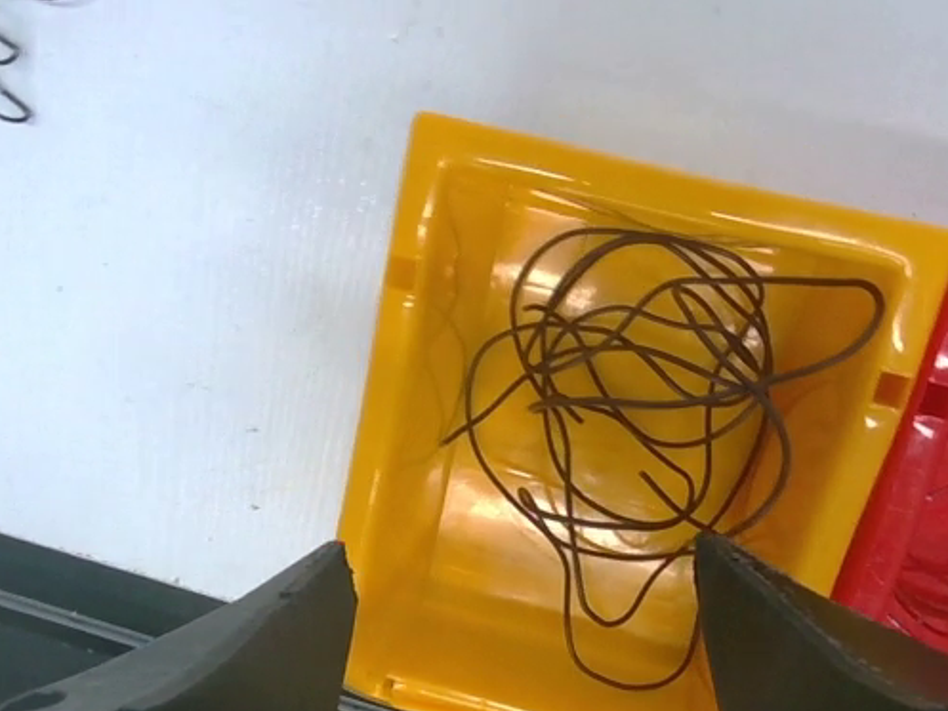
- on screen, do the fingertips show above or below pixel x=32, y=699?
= above
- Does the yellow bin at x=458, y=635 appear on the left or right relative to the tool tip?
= left
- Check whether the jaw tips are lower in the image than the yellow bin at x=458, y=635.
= no
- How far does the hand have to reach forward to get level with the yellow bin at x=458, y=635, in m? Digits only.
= 0.03
